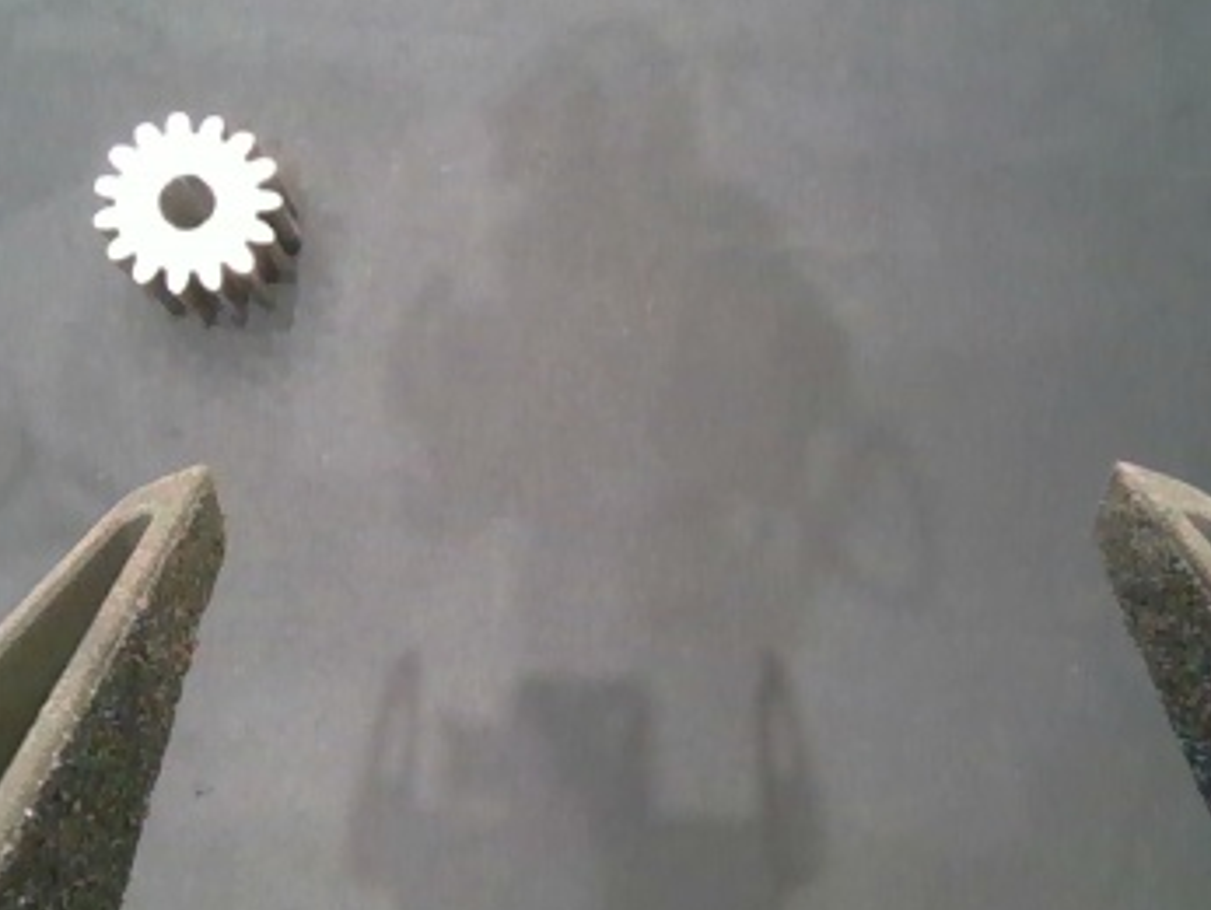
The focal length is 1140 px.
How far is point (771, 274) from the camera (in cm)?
33.9
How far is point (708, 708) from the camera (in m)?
0.33
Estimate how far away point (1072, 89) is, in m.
0.35
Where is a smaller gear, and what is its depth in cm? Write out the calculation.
Location: (201, 218)
Edge pixels: (142, 280), (257, 149)
Apparent size = sqrt((257 - 142)**2 + (280 - 149)**2) = 174 px
Real size ~ 4.8 cm
Distance = focal length * real size / apparent size = 1140 * 4.8 / 174 = 31.4 cm
